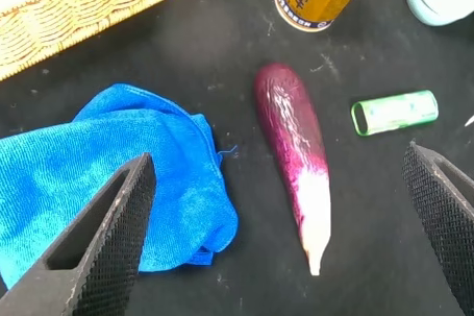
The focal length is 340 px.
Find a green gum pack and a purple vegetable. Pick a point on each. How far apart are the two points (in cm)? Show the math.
Green gum pack: pixel (395, 112), depth ~ 31.3 cm
Purple vegetable: pixel (296, 156), depth ~ 25.8 cm
Difference in the image plane ~ 10.9 cm
Depth difference = 31.3 - 25.8 = 5.5 cm
Distance = sqrt(difference in the image plane**2 + depth difference**2) = sqrt(10.9**2 + 5.5**2) = 12.2 cm
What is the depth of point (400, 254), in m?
0.302
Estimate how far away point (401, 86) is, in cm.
34.0
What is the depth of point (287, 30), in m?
0.316
